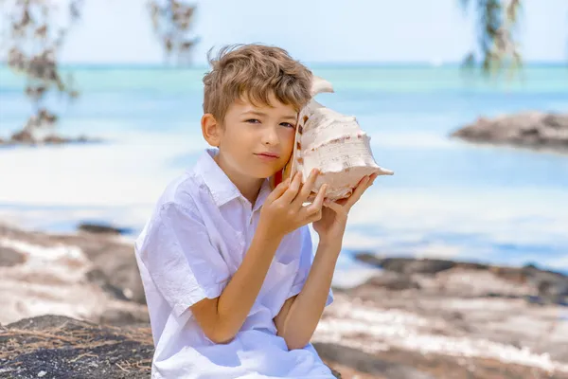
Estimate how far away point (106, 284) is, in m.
4.590
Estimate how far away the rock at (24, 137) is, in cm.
1100.0
